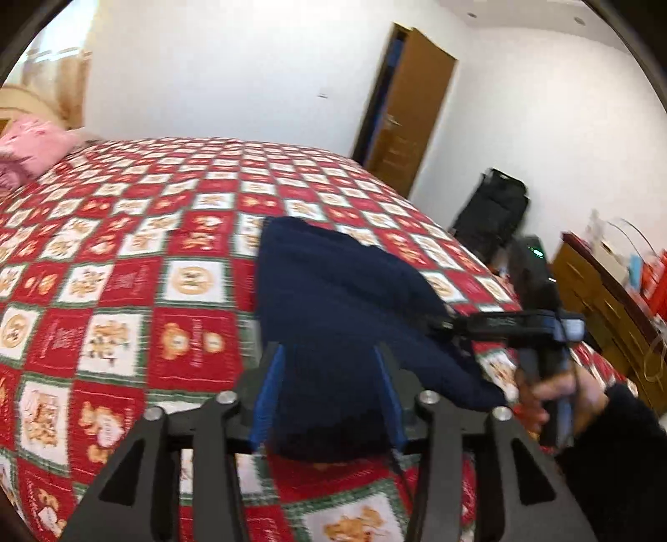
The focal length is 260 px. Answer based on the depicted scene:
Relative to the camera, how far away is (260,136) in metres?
1.818

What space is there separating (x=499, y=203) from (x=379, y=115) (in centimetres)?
133.4

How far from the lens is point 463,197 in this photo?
2.161 m

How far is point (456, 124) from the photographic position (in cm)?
200.7

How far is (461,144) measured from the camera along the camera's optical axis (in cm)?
202.8

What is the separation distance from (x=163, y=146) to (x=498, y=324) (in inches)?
45.69

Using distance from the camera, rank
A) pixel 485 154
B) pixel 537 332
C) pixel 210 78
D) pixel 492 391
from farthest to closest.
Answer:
pixel 485 154 → pixel 210 78 → pixel 492 391 → pixel 537 332

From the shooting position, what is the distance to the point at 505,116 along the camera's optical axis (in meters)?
1.489

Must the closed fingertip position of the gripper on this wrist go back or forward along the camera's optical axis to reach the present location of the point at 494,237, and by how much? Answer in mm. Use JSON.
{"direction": "forward", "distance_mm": 1534}

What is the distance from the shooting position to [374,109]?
198.2cm

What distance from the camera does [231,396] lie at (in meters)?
0.076

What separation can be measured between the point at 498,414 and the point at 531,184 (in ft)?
7.503

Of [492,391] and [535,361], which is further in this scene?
[492,391]

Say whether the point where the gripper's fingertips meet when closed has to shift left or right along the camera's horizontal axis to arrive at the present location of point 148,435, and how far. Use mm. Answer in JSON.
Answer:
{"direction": "left", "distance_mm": 53}

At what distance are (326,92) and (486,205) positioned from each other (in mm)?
1684

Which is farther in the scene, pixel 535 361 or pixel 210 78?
pixel 210 78

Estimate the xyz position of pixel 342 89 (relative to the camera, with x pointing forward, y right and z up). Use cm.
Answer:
(180.6, 14.6, 174.0)

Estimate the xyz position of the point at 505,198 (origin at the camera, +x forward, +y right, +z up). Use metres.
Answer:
(1.572, 1.429, 0.674)

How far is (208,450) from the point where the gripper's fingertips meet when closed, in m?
0.085

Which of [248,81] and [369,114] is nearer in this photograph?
[248,81]

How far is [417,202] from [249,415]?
10.088ft

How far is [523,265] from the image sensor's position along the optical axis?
0.161m

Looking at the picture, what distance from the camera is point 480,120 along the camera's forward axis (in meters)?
1.746

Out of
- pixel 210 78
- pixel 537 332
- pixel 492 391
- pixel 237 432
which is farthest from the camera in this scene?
pixel 210 78

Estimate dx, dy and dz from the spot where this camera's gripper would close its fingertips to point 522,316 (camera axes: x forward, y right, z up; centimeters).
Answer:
(1.2, 14.2, 1.1)

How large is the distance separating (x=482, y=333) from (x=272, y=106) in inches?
86.99

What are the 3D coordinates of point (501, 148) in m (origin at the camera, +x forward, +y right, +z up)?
(1.635, 1.570, 1.202)
